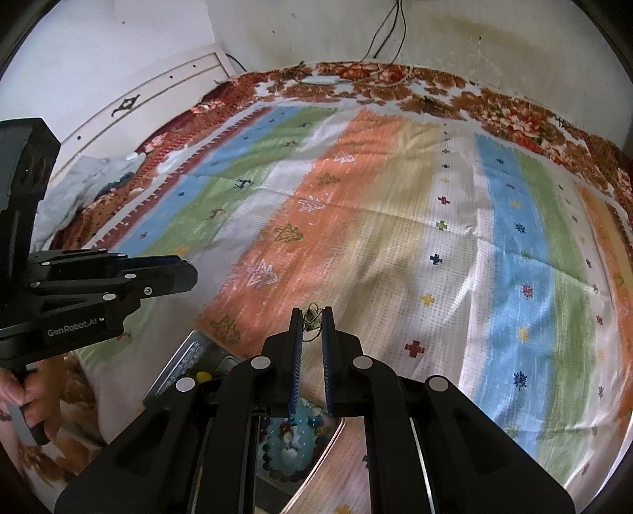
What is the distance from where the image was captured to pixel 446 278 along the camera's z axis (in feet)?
0.827

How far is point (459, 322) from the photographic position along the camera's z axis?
220 mm

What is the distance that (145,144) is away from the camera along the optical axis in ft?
2.113

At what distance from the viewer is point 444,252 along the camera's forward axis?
27.4 centimetres

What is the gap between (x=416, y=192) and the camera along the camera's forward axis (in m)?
0.342

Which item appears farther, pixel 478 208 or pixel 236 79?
pixel 236 79

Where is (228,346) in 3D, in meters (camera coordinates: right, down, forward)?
(-0.093, 0.093, 0.235)

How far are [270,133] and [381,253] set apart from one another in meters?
0.431

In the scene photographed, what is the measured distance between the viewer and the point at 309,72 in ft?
2.611

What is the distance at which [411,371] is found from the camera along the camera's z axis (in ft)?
0.652

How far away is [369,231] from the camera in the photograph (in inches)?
12.20

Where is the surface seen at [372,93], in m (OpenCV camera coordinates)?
(0.183, -0.537, 0.644)

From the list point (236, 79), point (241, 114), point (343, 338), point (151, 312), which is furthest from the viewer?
point (236, 79)

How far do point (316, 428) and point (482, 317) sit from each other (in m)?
0.205

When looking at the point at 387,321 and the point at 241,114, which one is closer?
the point at 387,321

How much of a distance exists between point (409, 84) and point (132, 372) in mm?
1023

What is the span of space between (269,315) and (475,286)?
9.42 inches

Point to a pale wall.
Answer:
(454,35)
